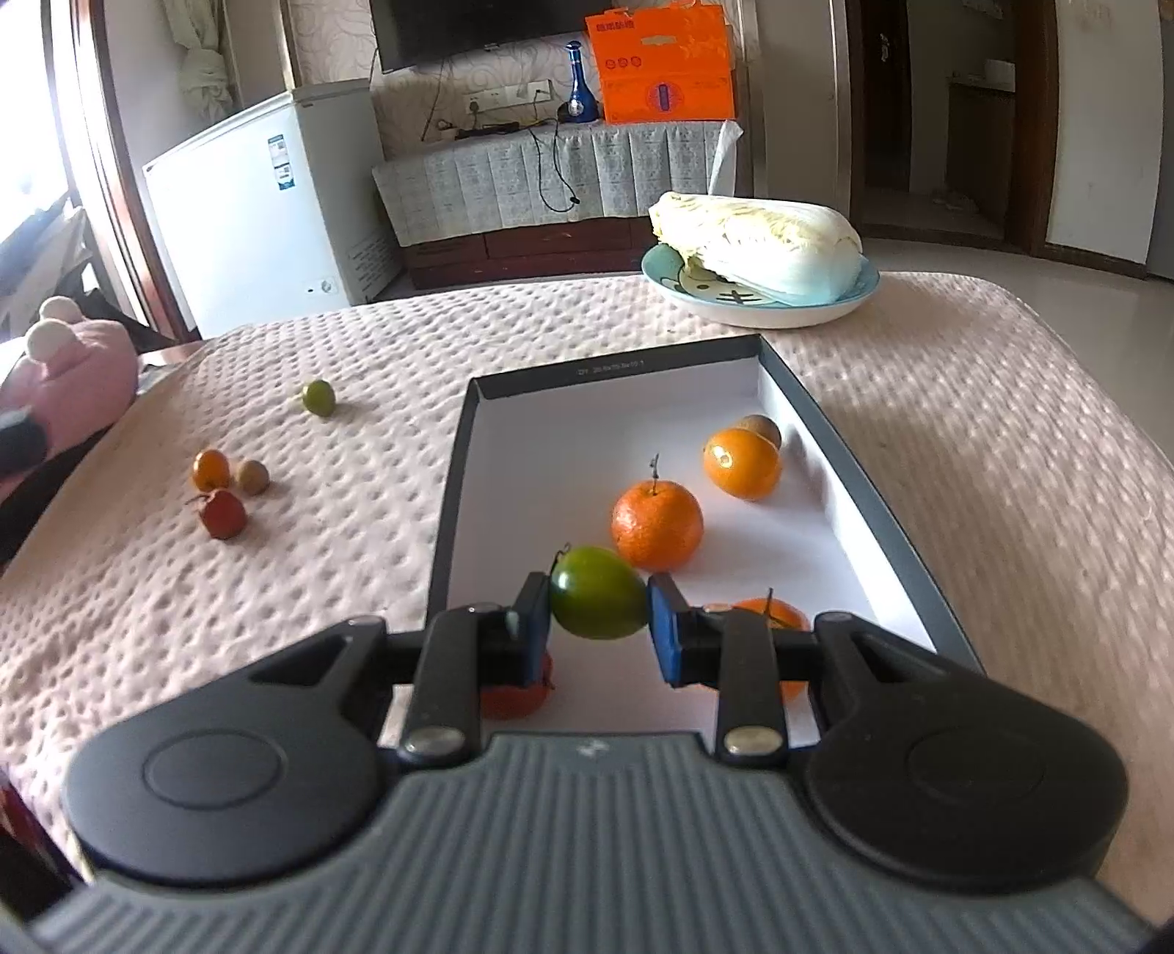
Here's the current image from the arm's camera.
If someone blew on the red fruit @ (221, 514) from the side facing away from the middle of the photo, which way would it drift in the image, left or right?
right

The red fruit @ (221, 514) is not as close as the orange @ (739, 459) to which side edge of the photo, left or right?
right

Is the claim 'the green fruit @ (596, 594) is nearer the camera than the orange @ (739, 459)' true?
yes

